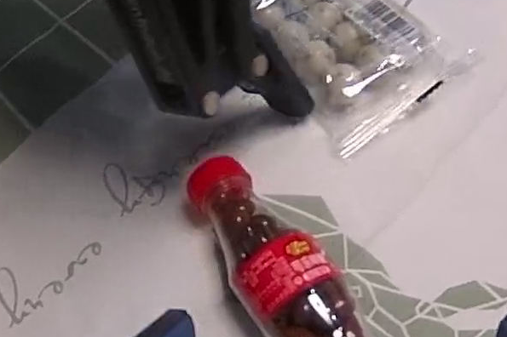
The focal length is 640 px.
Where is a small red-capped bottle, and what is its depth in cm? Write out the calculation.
Location: (282, 277)
Opposite edges: (251, 314), (328, 259)
Size in the image = √((328 - 251)² + (314 - 259)²) = 95 px
Actual size ≈ 2.8 cm
Depth = focal length · actual size / size in the image = 640 · 2.8 / 95 = 18.9 cm
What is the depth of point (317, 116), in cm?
24.8
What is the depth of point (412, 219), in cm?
22.4
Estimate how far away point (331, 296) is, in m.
0.183
